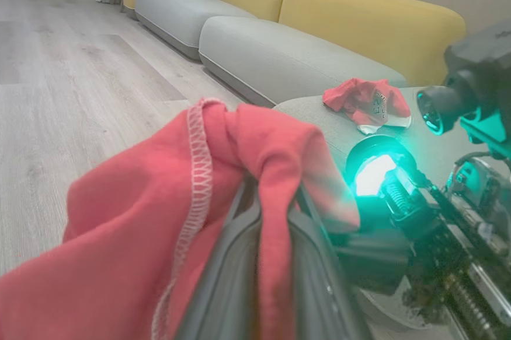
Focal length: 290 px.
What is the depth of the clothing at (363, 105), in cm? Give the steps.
True span ≈ 15.6 cm
Endpoints: (336, 110), (403, 98)
Span in pixels = √((403 − 336)² + (110 − 98)²) = 68 px
Distance from the camera = focal length × true span / span in pixels = 290 × 15.6 / 68 = 66.5 cm
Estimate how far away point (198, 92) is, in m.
1.57
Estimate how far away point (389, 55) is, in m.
1.58
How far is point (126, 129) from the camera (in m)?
1.12
